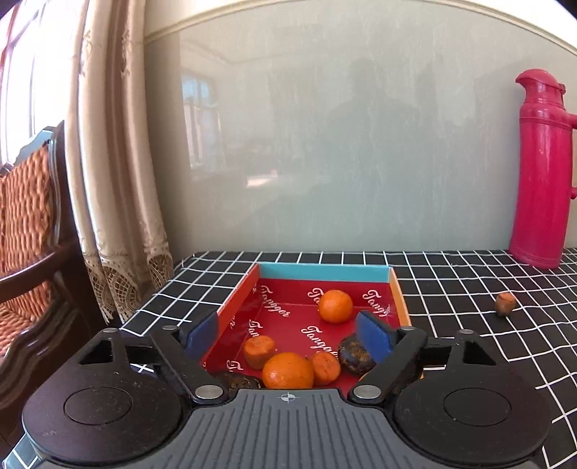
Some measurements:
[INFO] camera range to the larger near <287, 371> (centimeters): 18.4
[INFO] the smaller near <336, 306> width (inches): 1.5
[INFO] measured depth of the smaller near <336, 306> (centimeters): 27.8
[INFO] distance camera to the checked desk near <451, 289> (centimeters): 32.9
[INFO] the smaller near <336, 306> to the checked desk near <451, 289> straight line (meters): 0.187
